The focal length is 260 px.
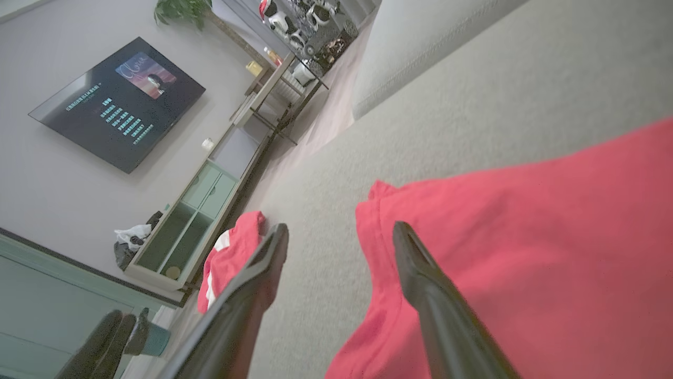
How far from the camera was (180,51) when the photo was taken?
263.3cm

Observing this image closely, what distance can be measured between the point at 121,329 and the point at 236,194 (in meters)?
2.369

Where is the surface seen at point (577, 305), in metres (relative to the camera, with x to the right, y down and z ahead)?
(0.070, 0.028, 0.073)

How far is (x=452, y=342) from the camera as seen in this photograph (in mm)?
60

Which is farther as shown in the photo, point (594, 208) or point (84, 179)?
point (84, 179)

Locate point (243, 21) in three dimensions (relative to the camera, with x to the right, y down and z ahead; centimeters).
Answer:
(-123.0, -248.9, 334.0)

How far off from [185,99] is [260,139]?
0.779 metres

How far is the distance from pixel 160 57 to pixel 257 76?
91.2 cm

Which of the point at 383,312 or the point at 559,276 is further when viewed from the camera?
the point at 383,312

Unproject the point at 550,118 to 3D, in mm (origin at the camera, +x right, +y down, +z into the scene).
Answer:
(121, -52, 143)

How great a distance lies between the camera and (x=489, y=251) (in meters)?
0.101

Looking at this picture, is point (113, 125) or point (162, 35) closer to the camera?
point (113, 125)

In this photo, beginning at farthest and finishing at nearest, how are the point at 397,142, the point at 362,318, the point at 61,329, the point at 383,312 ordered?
1. the point at 61,329
2. the point at 397,142
3. the point at 362,318
4. the point at 383,312

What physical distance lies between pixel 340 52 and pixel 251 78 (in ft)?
3.713

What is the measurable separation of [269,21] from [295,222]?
3739 millimetres

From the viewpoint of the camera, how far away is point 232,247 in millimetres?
365

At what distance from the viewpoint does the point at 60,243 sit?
163.9cm

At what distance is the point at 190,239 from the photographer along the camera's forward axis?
206.3 cm

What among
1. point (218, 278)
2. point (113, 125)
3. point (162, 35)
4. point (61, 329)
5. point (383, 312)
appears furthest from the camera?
point (162, 35)

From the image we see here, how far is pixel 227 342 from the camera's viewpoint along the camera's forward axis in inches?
2.42

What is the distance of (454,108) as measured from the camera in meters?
0.217

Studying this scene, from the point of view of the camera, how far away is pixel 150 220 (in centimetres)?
190.5

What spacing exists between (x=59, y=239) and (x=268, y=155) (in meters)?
1.825
